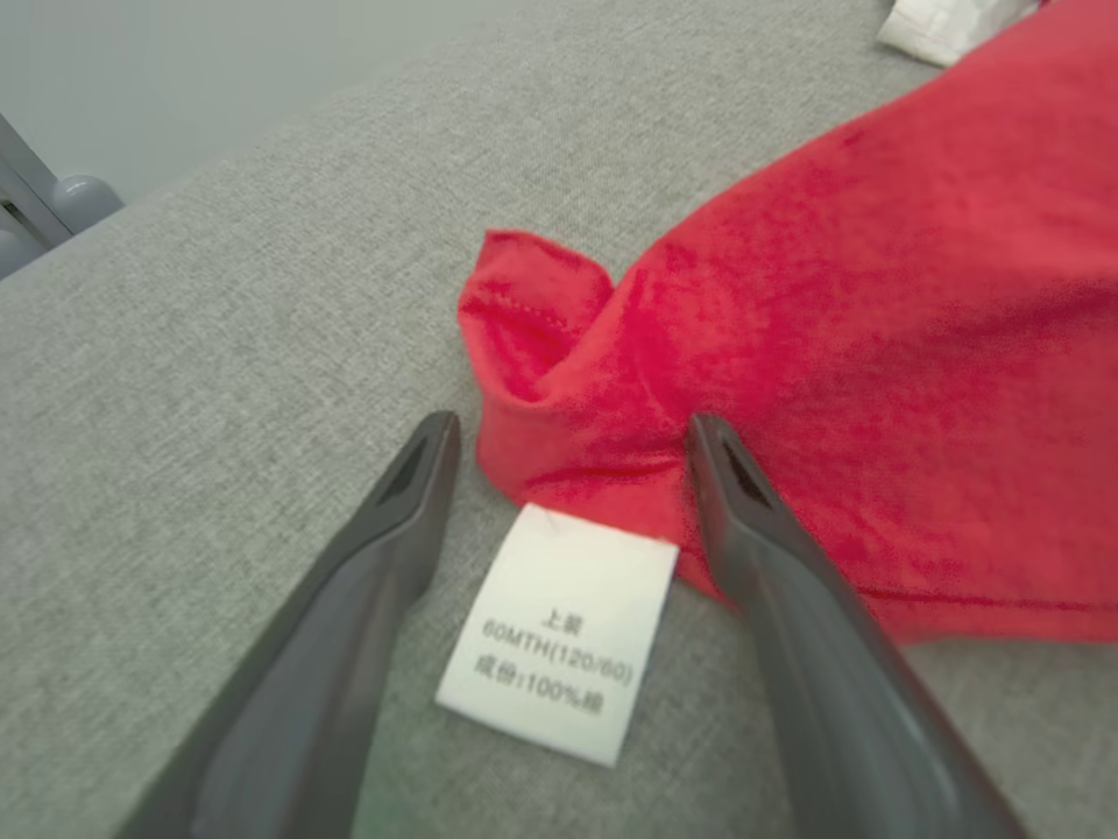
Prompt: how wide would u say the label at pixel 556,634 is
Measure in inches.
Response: Looks like 1.1 in.

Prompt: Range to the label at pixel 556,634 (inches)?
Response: Approximately 3.3 in.

